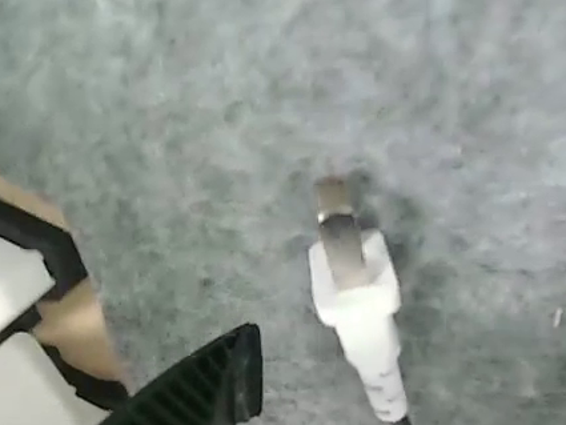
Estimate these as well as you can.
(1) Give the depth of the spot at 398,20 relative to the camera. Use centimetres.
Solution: 9.8cm
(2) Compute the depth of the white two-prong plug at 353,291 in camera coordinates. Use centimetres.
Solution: 11.9cm
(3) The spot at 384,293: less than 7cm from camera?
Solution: no
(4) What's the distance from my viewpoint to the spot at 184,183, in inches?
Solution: 5.1in
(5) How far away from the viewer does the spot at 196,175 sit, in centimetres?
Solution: 12.7cm
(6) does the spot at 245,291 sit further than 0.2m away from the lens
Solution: no
